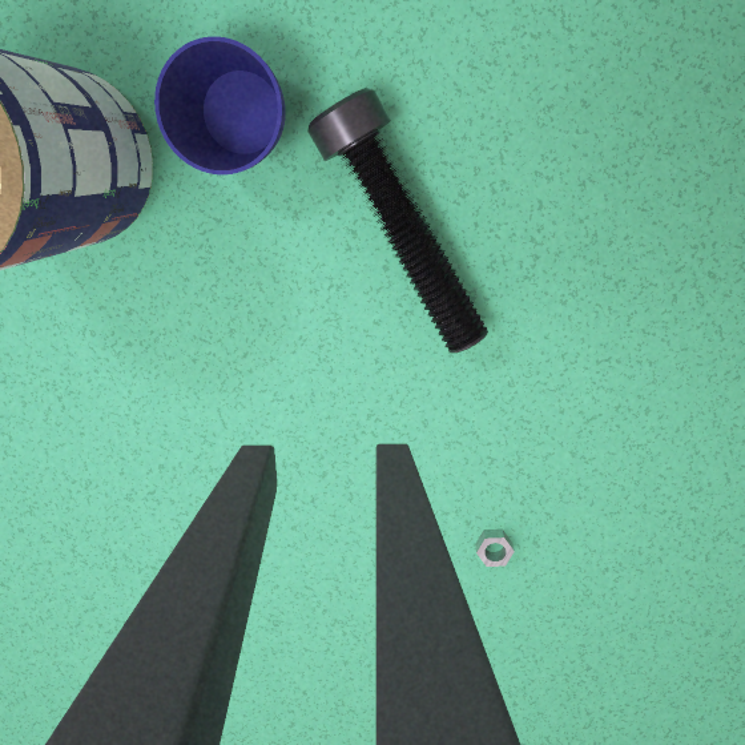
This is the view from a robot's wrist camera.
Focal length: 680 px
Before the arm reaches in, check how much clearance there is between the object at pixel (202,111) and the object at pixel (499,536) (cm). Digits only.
20.3
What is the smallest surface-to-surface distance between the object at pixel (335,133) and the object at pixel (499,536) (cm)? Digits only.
9.9
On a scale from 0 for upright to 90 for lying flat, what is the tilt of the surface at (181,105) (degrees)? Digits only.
11
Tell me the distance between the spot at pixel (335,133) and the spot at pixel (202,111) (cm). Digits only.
6.6
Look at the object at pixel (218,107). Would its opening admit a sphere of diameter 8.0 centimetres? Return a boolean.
false
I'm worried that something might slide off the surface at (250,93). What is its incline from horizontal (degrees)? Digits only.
0
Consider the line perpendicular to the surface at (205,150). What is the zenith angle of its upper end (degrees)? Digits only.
79
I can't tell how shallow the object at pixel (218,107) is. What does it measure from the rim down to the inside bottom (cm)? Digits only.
3.5
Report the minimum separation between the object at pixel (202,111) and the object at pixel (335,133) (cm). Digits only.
0.9
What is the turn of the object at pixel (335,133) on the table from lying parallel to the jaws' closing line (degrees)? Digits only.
61
